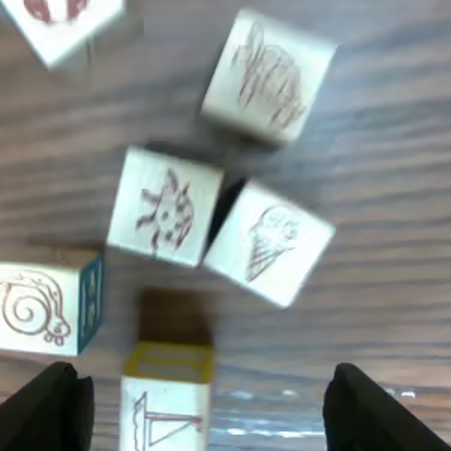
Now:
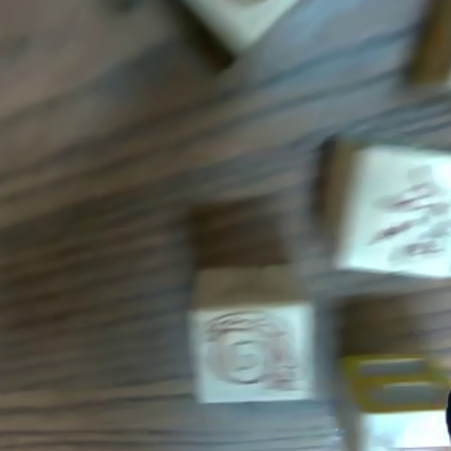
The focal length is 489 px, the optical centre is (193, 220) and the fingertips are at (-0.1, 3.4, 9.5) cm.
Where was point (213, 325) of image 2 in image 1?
[3, 278]
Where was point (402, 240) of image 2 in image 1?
[153, 227]
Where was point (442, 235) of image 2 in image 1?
[185, 228]
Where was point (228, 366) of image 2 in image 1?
[14, 316]
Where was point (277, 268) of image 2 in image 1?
[87, 252]
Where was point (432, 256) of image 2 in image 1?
[175, 245]
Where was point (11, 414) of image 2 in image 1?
out of view
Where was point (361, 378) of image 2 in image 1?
[141, 356]
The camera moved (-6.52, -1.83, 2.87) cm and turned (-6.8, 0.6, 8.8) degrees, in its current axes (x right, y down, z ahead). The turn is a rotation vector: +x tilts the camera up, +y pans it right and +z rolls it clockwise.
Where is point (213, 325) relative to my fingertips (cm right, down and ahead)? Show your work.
Match in image 1: (3, 278)
Lens distortion: small
Without the rotation = (3, 278) rotated by (6.8, -0.6, -8.8) degrees = (6, 249)
Shift in x = 6 - 213 = -207 px
Pixels from centre = 6 - 193 = -187 px
Depth = (focal length · move right - pixels from centre · move ahead) / shift = (489 · (-6.52) - (-187) · 2.87) / (-207) = (-3188.28 - (-536.69)) / (-207) = -2651.59 / (-207) = 12.8 cm
Right of the camera = (x - centre x) · depth / focal length = (213 - 193) · 12.8 / 489 = 0.5 cm
Down from the camera = (y - centre y) · depth / focal length = (325 - 220) · 12.8 / 489 = 2.7 cm
Offset = (right, down, depth) - fingertips = (0.5, 2.7, 12.8) - (-0.1, 3.4, 9.5) = (0.6, -0.7, 3.3) cm
Between the fingers? no
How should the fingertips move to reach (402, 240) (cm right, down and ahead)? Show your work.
Match in image 1: (153, 227)
Lens distortion: small
Without the rotation = (153, 227) rotated by (6.8, -0.6, -8.8) degrees = (145, 175)
Shift in x = 145 - 402 = -257 px
Pixels from centre = 145 - 193 = -48 px
Depth = (focal length · move right - pixels from centre · move ahead) / shift = (489 · (-6.52) - (-48) · 2.87) / (-257) = (-3188.28 - (-137.76)) / (-257) = -3050.52 / (-257) = 11.9 cm
Right of the camera = (x - centre x) · depth / focal length = (402 - 193) · 11.9 / 489 = 5.1 cm
Down from the camera = (y - centre y) · depth / focal length = (240 - 220) · 11.9 / 489 = 0.5 cm
Offset = (right, down, depth) - fingertips = (5.1, 0.5, 11.9) - (-0.1, 3.4, 9.5) = (5.2, -2.9, 2.4) cm
Between the fingers? no
